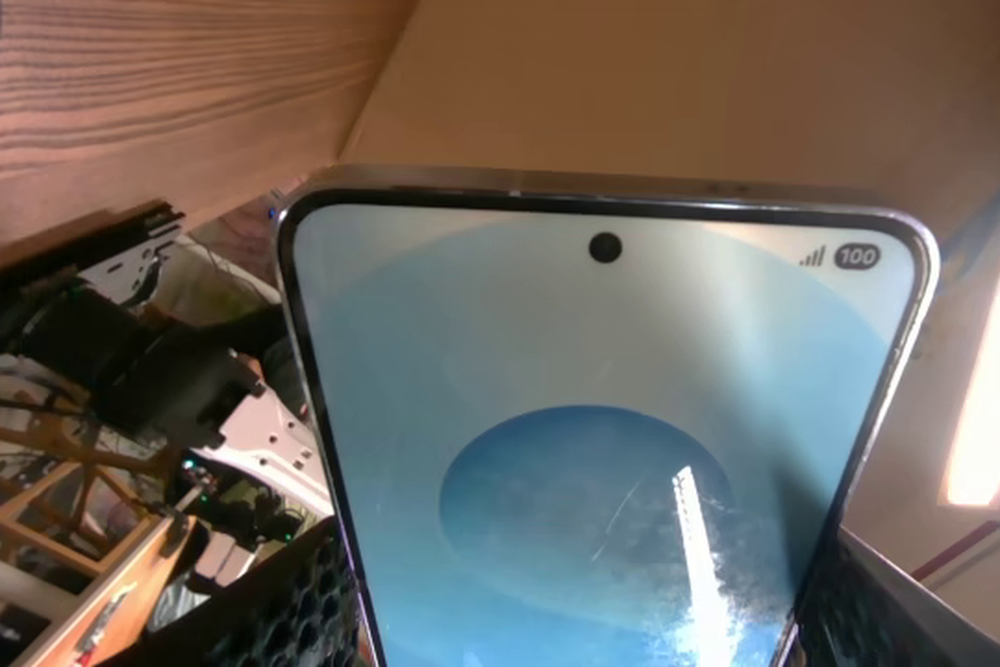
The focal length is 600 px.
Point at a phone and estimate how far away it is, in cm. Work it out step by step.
Location: (604, 351)
Opposite edges: (315, 419), (880, 419)
Size in the image = 880 - 315 = 565 px
Actual size: about 7.2 cm
Depth = focal length * actual size / size in the image = 600 * 7.2 / 565 = 7.6 cm
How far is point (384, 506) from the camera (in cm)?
8.3
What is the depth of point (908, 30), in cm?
77.1
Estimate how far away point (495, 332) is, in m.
0.071
